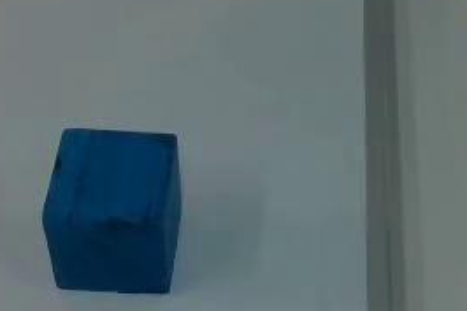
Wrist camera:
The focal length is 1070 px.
Does the blue cube fit in 1 in of space side to side?
No.
